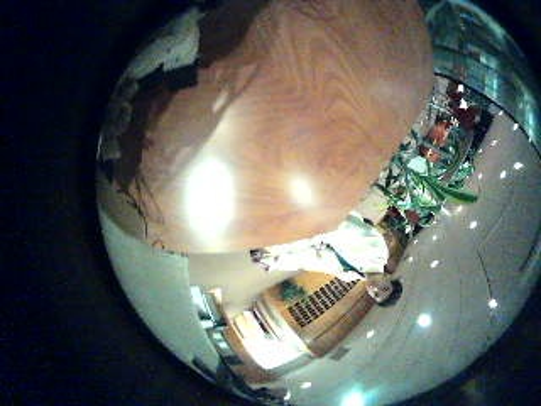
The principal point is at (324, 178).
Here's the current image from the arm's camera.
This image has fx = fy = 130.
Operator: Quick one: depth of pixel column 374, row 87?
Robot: ~147 millimeters.
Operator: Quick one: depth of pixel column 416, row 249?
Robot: ~4446 millimeters.
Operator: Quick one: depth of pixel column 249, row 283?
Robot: ~2003 millimeters.
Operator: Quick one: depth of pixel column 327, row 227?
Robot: ~341 millimeters.
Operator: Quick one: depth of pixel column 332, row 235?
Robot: ~642 millimeters.
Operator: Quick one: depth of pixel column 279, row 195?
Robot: ~162 millimeters.
